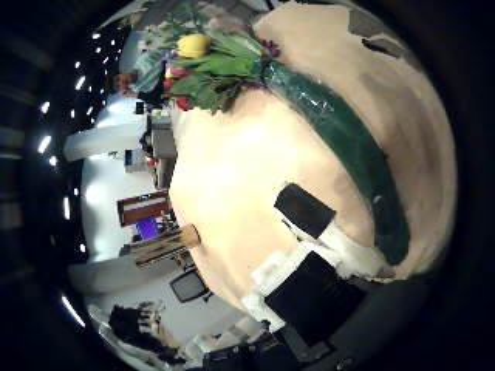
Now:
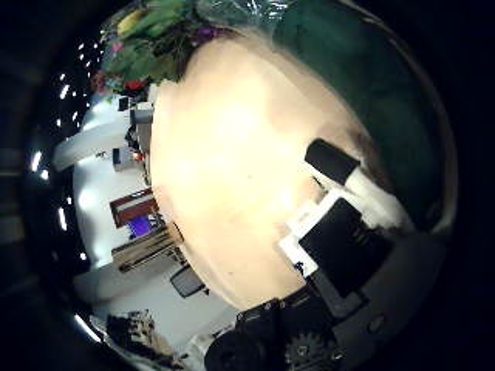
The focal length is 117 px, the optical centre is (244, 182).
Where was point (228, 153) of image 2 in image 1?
[267, 177]
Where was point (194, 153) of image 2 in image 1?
[235, 172]
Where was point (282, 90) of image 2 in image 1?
[305, 147]
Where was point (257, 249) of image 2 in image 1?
[279, 243]
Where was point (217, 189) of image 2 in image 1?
[254, 200]
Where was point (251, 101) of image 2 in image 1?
[286, 149]
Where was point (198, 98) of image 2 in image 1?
[244, 133]
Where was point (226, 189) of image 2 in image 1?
[262, 200]
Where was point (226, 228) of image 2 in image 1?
[256, 228]
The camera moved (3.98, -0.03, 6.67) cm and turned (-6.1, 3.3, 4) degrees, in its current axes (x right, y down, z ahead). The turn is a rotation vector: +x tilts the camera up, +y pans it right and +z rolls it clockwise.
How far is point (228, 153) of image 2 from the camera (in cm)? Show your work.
In image 1: (267, 177)
Lens distortion: small
Corrected for the turn = (267, 177) rotated by (6.1, -3.3, -4) degrees = (259, 163)
Shift in x = 259 − 228 = 31 px
Pixels from centre = 259 − 244 = 15 px
Depth = (focal length × move right − pixels from centre × move ahead) / shift = (117 × 3.98 − 15 × 6.67) / 31 = (465.66 − 100.05) / 31 = 365.61 / 31 = 11.8 cm
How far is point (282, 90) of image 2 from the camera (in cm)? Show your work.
In image 1: (305, 147)
Lens distortion: too large to triangulate
Depth by eye ≈ 6.5 cm
